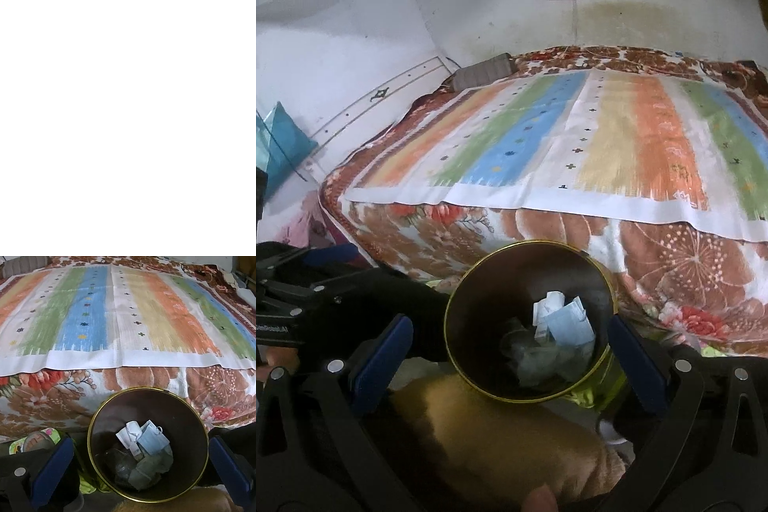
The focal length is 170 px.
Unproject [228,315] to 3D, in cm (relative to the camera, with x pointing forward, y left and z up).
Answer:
(62.5, -45.5, 32.3)

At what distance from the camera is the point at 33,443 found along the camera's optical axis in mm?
462

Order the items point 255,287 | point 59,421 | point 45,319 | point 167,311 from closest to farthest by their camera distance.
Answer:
1. point 45,319
2. point 59,421
3. point 167,311
4. point 255,287

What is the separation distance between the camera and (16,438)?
20.77 inches

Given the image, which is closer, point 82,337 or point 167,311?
point 82,337

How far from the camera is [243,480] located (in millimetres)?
55

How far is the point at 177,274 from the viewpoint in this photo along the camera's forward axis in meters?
0.965

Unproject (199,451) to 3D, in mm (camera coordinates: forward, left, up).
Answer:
(323, -156, -149)

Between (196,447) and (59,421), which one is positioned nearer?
(196,447)

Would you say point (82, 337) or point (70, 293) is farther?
point (70, 293)

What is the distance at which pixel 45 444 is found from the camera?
0.467 m

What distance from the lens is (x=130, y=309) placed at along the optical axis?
499 mm

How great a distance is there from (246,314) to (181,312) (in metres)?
0.542

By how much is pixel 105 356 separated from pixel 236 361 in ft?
1.229

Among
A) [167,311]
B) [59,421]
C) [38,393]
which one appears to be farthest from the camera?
[167,311]

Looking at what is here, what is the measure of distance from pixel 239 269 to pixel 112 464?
171.7 cm

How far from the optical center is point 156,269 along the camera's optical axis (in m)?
0.951

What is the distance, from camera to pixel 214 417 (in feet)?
1.586

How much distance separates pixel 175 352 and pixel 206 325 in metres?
0.256

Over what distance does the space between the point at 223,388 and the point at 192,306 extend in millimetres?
393

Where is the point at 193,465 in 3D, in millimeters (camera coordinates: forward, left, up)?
(318, -144, -181)

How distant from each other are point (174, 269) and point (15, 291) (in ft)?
3.403

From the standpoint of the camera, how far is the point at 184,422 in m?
0.388
